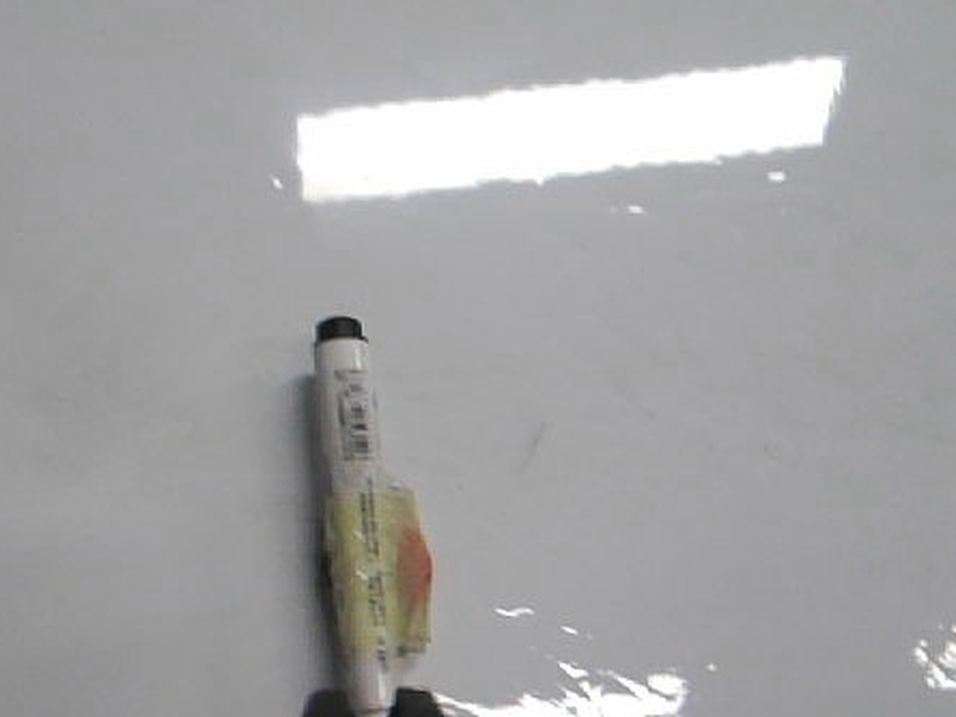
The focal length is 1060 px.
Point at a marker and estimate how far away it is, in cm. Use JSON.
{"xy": [380, 560], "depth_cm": 28.4}
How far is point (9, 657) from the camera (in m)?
0.29
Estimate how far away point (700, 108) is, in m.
0.34
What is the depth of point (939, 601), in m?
0.32
